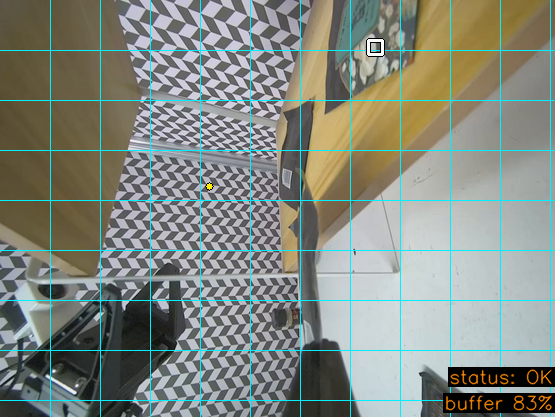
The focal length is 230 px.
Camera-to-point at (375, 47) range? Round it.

0.10 m

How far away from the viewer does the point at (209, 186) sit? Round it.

0.75 m

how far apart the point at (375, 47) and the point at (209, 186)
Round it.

0.70 m

